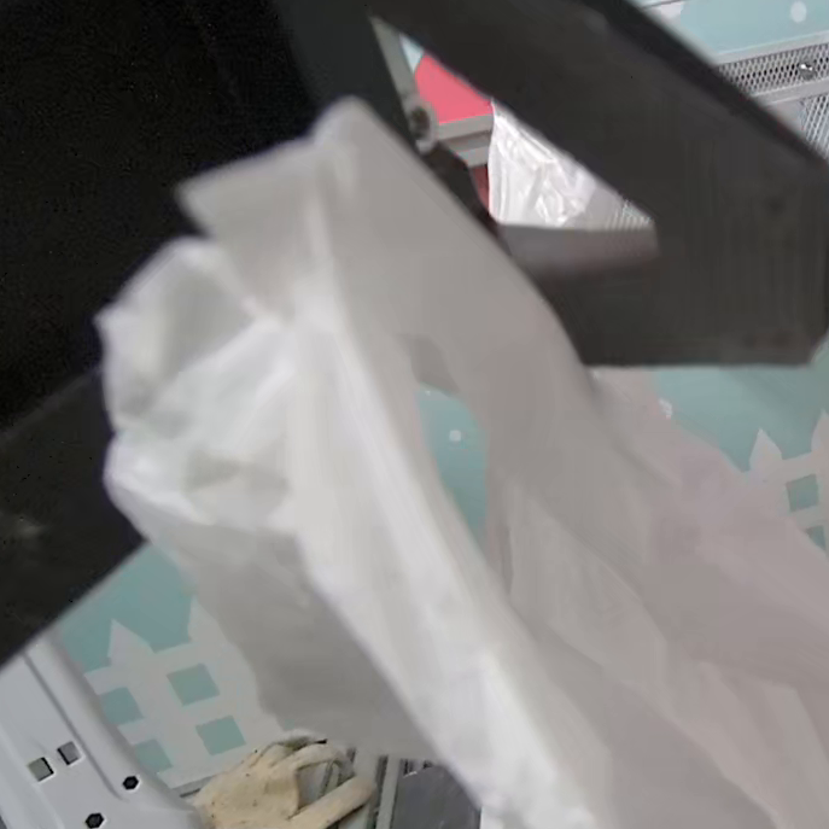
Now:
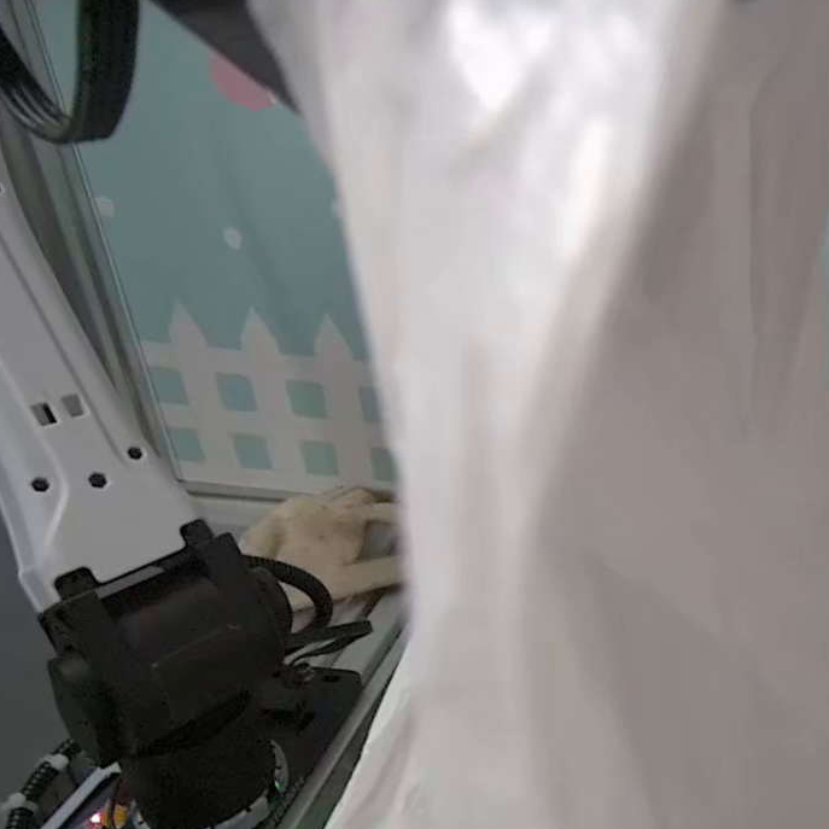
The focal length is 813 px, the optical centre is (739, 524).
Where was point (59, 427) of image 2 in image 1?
[56, 778]
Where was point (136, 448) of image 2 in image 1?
[131, 777]
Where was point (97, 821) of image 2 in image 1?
out of view
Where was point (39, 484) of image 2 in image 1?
out of view
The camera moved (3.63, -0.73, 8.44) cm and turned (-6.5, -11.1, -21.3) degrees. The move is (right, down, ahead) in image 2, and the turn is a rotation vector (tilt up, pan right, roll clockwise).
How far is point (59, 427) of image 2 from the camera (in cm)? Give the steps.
Same point in image 1: (56, 778)
Lens distortion: small, but non-square pixels can throw off triangulation
Estimated depth ≈ 32.5 cm
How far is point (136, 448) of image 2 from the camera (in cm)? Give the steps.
Same point in image 1: (131, 777)
Lens distortion: small, but non-square pixels can throw off triangulation
Estimated depth ≈ 34.8 cm
